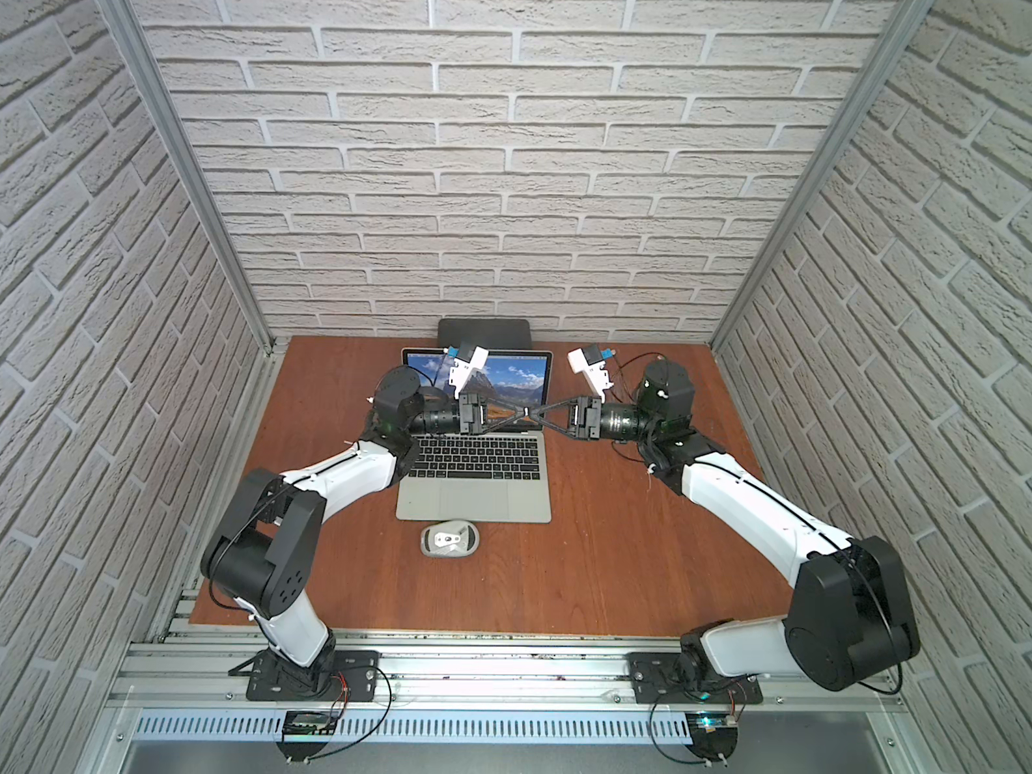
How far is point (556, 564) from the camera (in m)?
0.875
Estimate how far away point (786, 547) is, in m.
0.473
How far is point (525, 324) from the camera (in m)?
1.201
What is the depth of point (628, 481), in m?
0.983
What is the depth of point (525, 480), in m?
0.973
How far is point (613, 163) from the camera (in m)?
0.910
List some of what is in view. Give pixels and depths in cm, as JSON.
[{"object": "grey wireless mouse", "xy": [455, 538], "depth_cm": 86.3}]
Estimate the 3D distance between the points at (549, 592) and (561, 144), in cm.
82.1
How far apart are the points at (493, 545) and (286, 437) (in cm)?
51.3
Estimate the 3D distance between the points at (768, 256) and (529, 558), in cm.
82.5
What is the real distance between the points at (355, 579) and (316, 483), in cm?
41.6
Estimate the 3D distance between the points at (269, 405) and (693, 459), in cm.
91.0
